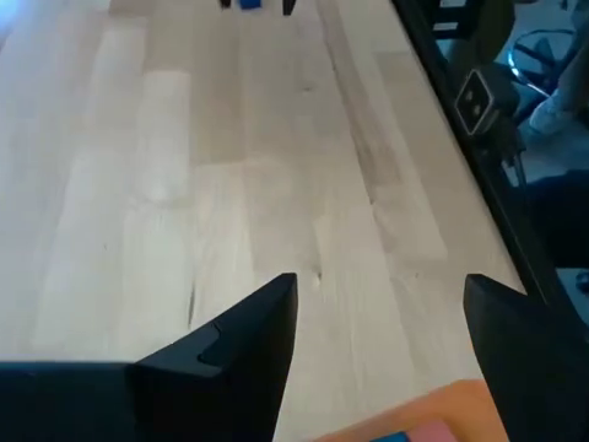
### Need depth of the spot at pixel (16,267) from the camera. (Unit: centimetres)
It's 29 centimetres away.

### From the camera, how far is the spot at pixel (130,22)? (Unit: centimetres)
Looks like 44 centimetres.

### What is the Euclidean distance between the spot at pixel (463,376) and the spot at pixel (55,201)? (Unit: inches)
approx 12 inches

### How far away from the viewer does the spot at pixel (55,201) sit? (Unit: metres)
Roughly 0.31 metres from the viewpoint.

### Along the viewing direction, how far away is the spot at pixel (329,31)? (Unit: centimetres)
Depth: 43 centimetres.

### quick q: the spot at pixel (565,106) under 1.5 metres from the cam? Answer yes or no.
yes

